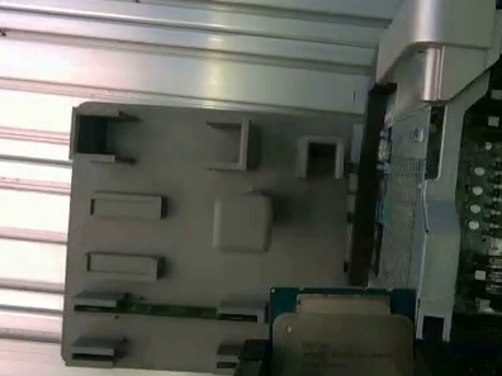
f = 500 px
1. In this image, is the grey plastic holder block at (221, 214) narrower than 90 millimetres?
Nope
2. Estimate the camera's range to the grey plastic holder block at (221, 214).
Approximately 10.1 inches
